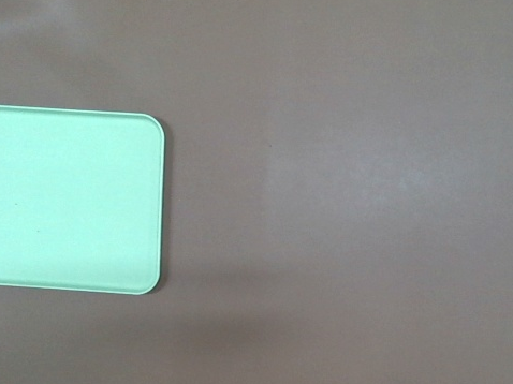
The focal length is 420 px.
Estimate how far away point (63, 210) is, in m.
0.618
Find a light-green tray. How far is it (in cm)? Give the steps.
Pixel: (57, 187)
Edges: (50, 287), (61, 110)
Apparent size = sqrt((61 - 50)**2 + (287 - 110)**2) = 177 px
True size ~ 26.6 cm
Depth = focal length * true size / apparent size = 420 * 26.6 / 177 = 63.1 cm
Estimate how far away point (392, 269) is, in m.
0.616
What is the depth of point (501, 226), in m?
0.606
